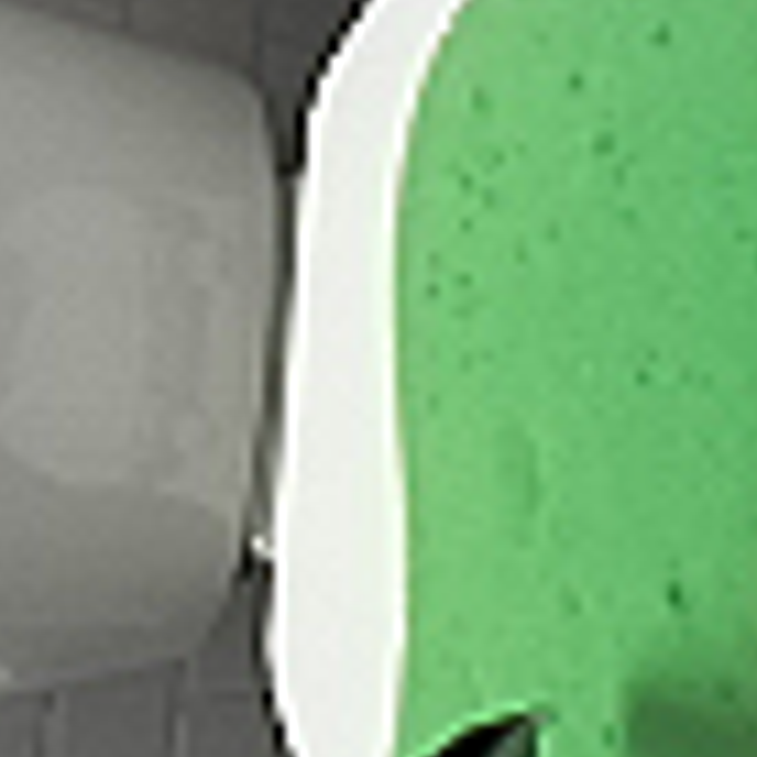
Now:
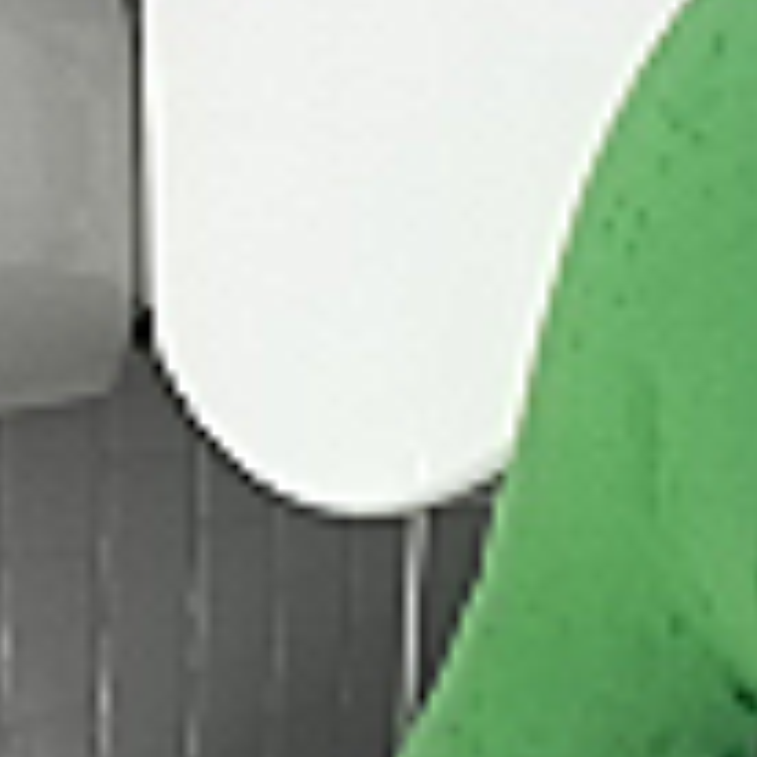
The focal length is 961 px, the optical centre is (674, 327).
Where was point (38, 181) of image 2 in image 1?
[138, 401]
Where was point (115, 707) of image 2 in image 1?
out of view
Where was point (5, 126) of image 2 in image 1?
[104, 331]
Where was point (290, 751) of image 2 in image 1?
out of view
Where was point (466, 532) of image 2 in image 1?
out of view
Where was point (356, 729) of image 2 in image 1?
out of view
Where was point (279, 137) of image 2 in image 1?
hidden
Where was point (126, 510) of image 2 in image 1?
out of view
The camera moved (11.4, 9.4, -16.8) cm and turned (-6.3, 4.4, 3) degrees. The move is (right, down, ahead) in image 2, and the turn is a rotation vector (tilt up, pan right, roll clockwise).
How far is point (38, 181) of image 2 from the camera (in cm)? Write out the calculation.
Same point in image 1: (138, 401)
Lens distortion: small
Without the rotation = (138, 401) rotated by (6.3, -4.4, -3) degrees = (41, 327)
Parallax in y = 327 - 181 = 146 px
Pixels from centre = 327 - 327 = 0 px
Depth = (focal length × move down - pixels from centre × move ahead) / parallax = (961 × 9.4 - 0 × (-16.8)) / 146 = (9033.4 - 0) / 146 = 9033.4 / 146 = 61.9 cm
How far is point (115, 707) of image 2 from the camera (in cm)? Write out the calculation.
Same point in image 1: out of view, so can't triangulate
Estimated depth ≈ 88.4 cm
